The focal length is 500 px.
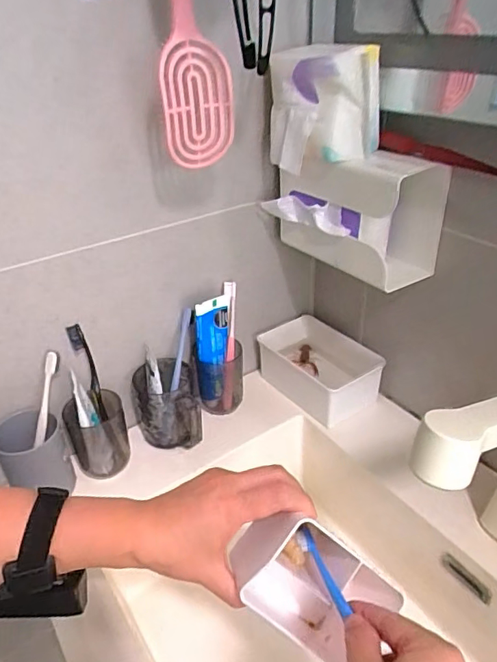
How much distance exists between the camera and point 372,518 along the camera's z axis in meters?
0.655

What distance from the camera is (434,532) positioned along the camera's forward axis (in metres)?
0.566

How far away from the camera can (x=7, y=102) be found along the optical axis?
45.3 cm

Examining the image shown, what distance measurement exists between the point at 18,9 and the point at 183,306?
35.8cm

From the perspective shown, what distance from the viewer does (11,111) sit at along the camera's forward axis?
457 millimetres

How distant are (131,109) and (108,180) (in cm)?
7.8

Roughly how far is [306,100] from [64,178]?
0.273 meters

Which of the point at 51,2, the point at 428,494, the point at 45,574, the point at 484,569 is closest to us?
the point at 45,574

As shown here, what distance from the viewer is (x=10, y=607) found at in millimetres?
396

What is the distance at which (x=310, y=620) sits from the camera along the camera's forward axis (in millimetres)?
446

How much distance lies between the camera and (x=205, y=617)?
611 millimetres

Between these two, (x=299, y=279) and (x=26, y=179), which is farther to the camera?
(x=299, y=279)

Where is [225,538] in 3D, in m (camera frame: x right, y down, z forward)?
(-0.018, 0.162, 0.389)

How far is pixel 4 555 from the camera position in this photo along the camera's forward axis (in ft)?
1.174

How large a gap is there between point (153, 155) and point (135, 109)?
51 millimetres

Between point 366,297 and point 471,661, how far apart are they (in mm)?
464

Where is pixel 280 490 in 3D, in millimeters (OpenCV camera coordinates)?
(25, 127, 398)

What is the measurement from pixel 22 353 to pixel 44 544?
0.846ft

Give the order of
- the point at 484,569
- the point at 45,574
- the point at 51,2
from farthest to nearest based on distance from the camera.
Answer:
the point at 484,569 > the point at 51,2 > the point at 45,574

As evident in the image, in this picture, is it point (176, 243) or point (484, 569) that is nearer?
point (484, 569)

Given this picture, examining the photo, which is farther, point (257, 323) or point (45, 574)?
point (257, 323)

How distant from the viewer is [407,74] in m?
0.546

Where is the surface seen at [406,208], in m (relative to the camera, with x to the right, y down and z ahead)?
(0.187, -0.145, 0.589)
